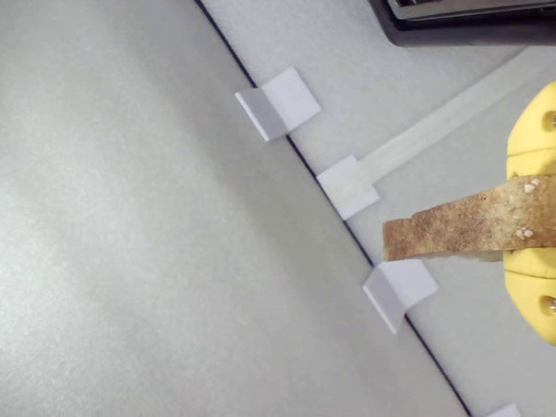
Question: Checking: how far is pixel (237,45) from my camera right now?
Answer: 571mm

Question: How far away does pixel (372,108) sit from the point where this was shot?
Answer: 590mm

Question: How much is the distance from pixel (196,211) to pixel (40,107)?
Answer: 171mm

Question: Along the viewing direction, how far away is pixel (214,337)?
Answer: 398mm

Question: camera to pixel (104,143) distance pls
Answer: 418mm

